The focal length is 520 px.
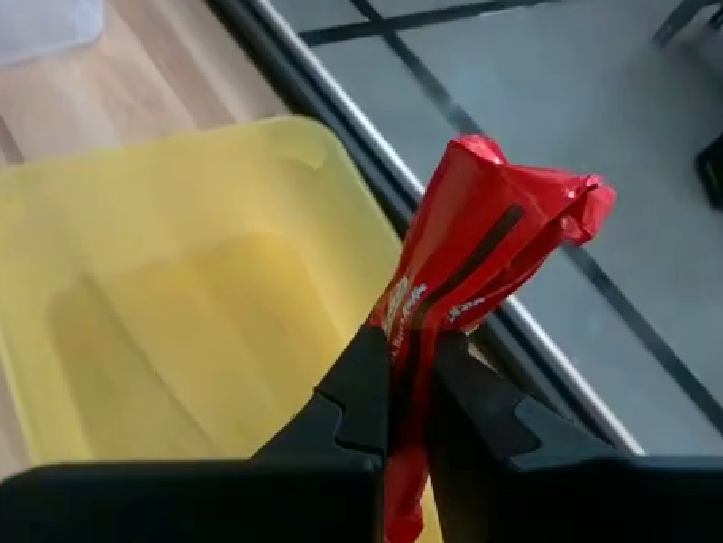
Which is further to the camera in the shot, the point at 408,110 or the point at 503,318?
the point at 408,110

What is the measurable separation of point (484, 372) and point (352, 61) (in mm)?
1718

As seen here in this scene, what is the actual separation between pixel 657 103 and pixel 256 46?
2304 mm

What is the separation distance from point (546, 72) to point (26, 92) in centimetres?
205.5

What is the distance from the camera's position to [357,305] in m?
0.218

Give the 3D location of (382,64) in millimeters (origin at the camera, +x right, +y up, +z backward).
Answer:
(71, 681, -1694)

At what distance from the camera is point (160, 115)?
264 millimetres

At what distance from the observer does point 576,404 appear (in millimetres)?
231

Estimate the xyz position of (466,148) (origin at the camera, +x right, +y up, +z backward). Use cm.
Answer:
(1.9, 2.3, -9.4)

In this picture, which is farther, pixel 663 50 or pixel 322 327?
pixel 663 50

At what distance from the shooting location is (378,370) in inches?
3.29

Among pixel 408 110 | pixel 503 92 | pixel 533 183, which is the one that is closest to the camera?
pixel 533 183

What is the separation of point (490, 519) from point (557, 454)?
0.51 inches

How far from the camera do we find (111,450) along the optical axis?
18.3 cm

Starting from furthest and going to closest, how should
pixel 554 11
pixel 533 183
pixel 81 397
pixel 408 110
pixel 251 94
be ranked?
pixel 554 11
pixel 408 110
pixel 251 94
pixel 81 397
pixel 533 183

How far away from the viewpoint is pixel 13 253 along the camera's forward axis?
6.91 inches

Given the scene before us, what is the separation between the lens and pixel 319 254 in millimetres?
231

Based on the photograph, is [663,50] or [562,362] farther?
[663,50]

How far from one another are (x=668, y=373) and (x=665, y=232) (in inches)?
21.23

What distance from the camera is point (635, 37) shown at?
2.343m

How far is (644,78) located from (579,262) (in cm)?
117.8

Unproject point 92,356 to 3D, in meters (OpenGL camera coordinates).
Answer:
(-0.102, -0.032, -0.197)

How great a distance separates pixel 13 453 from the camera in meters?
0.176
